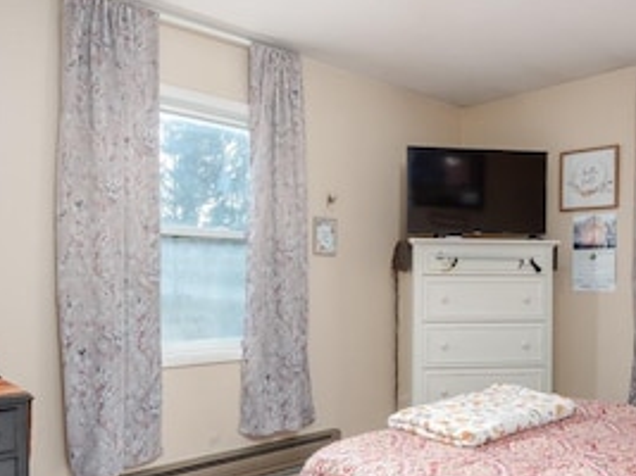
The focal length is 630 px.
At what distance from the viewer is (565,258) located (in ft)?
13.0

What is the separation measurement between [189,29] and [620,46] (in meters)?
2.29

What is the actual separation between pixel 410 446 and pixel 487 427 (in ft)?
0.84

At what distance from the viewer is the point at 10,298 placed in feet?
9.04

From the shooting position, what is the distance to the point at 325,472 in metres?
1.89

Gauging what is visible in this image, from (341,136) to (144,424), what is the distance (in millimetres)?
2043

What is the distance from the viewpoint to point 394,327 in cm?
422

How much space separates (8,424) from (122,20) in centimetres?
181

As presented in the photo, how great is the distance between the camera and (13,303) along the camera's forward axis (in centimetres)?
276

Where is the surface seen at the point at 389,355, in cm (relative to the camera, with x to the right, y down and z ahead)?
(50, 81, 416)

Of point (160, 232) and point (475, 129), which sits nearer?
point (160, 232)

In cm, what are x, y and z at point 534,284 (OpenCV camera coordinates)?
(134, 29, 373)

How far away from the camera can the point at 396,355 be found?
13.8ft

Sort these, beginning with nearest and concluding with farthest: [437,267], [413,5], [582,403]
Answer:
1. [582,403]
2. [413,5]
3. [437,267]

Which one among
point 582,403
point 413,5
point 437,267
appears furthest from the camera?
point 437,267

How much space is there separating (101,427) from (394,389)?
2007 mm

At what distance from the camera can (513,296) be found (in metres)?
3.70

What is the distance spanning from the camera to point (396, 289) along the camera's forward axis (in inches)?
167

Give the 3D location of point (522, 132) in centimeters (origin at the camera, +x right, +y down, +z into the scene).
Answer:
(143, -71, 427)

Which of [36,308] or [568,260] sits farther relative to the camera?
[568,260]

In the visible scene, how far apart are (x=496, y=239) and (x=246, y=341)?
1646mm

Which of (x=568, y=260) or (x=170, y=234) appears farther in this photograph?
(x=568, y=260)

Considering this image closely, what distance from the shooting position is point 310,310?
12.2ft
